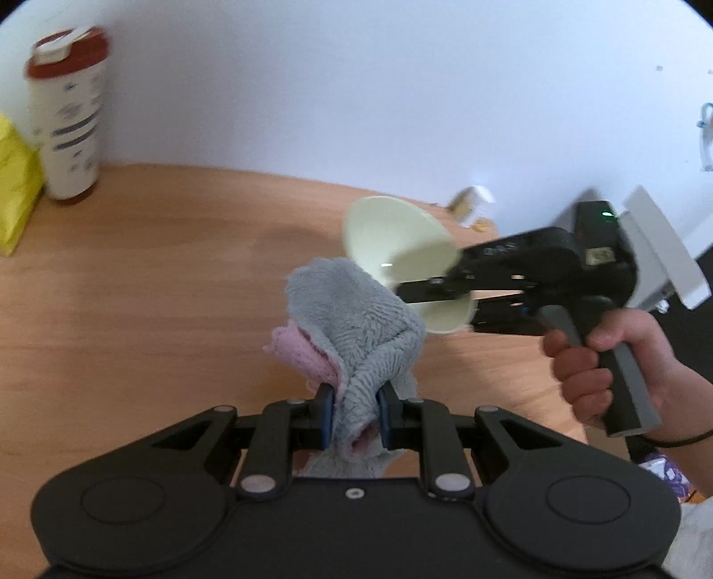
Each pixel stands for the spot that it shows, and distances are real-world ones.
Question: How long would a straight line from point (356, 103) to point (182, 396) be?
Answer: 36.6 centimetres

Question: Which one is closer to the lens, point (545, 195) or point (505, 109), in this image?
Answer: Point (505, 109)

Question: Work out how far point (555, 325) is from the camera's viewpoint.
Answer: 20.7 centimetres

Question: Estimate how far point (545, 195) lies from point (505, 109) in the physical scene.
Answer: 26.7 centimetres

